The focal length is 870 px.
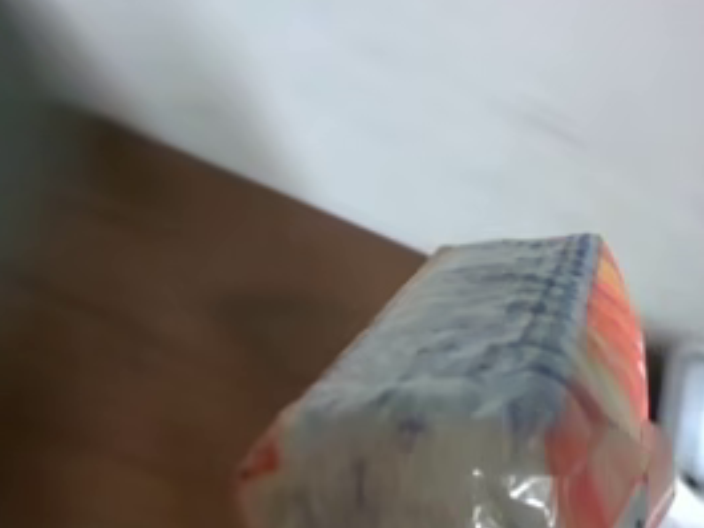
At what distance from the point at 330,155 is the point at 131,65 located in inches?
4.94

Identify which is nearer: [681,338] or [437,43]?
[437,43]

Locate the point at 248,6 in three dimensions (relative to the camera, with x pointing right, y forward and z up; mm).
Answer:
(-53, 488, 139)

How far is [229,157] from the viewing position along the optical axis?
58.0 cm

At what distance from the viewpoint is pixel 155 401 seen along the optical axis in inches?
19.20

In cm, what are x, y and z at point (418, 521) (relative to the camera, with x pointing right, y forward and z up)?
(0.5, 6.6, -2.0)

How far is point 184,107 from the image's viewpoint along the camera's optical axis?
0.557 m

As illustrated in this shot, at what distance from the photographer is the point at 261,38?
1.643 ft

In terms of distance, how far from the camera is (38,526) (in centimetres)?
43.6

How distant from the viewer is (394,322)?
9.2 cm

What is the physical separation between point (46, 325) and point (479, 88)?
26.6 centimetres

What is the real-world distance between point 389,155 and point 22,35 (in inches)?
8.73

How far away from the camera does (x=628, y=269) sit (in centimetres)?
56.4

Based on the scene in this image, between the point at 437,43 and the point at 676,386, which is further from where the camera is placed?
the point at 676,386

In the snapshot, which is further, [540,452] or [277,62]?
[277,62]

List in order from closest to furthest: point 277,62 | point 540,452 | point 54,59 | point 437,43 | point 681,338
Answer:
1. point 540,452
2. point 437,43
3. point 277,62
4. point 54,59
5. point 681,338

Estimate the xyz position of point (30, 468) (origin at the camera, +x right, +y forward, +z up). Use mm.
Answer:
(-153, 450, -100)

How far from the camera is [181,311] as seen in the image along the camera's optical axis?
52.4 cm

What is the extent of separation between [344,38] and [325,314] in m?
0.170

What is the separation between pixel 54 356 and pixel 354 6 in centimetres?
24.3

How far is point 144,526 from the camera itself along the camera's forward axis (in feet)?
1.475

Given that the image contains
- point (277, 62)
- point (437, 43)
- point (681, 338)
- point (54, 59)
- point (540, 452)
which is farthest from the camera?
point (681, 338)

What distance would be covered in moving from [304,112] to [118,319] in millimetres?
160
